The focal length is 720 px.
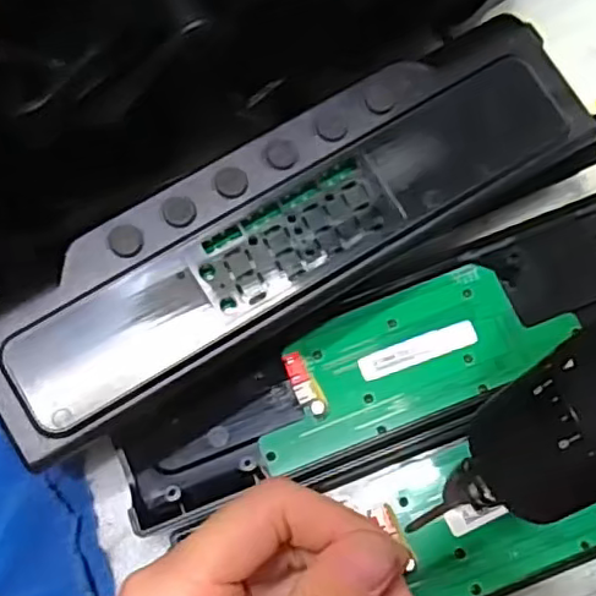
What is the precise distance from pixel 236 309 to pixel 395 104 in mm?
100

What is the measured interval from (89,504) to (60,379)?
0.071 metres

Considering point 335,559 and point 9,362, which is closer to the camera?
point 335,559

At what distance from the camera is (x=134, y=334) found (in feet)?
0.830

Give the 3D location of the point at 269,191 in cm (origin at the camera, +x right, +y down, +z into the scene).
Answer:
(-1.0, -3.8, 27.2)

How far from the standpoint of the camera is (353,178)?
0.896 feet

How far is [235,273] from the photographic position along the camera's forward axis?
0.263 metres

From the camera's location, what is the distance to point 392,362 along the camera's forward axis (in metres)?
0.294

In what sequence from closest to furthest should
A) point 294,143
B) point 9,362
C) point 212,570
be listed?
point 212,570
point 9,362
point 294,143

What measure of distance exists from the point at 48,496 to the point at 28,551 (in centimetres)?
2.2

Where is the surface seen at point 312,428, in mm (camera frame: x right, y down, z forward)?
(6, 53, 286)

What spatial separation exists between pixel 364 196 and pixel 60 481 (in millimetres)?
165

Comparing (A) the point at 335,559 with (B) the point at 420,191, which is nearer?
(A) the point at 335,559

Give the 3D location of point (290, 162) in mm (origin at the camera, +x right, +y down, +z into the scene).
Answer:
(-2, -50, 275)

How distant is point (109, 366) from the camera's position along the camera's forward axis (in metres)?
0.249

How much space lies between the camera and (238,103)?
30.3 centimetres

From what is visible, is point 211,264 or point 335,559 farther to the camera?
point 211,264

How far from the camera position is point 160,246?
0.871ft

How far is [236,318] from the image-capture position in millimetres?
258

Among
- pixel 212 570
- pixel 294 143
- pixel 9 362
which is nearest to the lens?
pixel 212 570

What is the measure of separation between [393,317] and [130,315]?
0.108 metres

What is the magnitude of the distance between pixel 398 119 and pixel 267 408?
0.411ft

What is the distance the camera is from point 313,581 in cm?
18.8
